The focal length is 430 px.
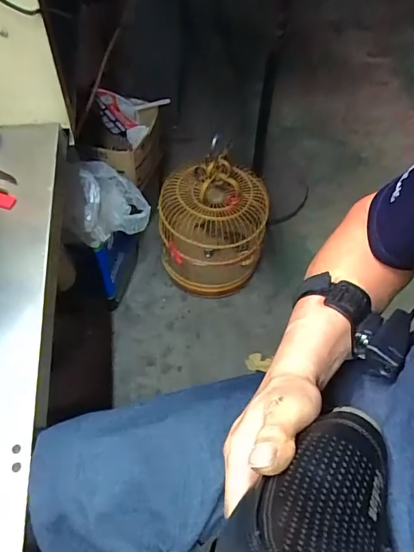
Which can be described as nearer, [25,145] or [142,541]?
[142,541]

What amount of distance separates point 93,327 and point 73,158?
25.49 inches

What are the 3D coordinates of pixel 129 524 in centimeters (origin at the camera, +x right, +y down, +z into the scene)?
(-7.6, 24.3, 41.6)

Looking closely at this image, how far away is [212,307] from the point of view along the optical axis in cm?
147.5

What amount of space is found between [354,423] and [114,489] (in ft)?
0.821

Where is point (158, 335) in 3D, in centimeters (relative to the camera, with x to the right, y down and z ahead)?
(-16.0, 19.7, 141.7)

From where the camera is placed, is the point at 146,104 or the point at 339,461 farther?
the point at 146,104

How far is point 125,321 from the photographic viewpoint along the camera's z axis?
1.432 meters

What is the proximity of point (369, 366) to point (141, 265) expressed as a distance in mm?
1281

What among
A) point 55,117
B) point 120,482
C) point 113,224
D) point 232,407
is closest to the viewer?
point 120,482

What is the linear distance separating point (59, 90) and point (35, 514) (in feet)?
2.262

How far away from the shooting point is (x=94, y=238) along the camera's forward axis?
41.19 inches

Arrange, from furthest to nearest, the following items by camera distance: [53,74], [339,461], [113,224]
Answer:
[113,224], [53,74], [339,461]

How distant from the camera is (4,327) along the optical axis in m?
0.570

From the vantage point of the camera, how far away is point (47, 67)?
2.414ft

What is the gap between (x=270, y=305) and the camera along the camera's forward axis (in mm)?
1469

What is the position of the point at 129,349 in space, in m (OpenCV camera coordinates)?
(-0.248, 0.235, 1.360)

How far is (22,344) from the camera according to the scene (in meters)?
0.554

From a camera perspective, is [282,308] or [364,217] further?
[282,308]

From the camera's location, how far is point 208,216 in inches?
49.83

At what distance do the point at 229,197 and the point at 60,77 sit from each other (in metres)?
0.630

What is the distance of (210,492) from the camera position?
1.409ft

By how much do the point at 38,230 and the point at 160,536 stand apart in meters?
0.473
